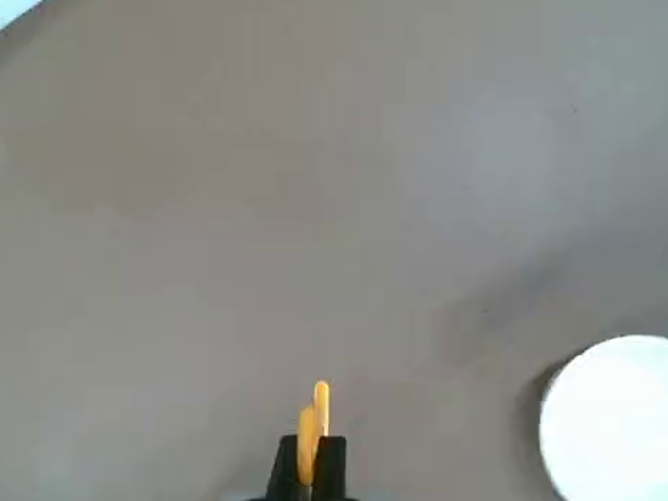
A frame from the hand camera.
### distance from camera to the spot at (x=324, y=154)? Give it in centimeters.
41.0

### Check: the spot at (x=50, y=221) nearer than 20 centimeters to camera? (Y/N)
N

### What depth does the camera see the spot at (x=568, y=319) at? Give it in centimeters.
38.1

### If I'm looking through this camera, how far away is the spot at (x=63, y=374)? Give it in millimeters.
417

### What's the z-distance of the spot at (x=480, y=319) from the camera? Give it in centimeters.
38.8

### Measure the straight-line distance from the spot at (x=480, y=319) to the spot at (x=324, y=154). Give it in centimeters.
16.4

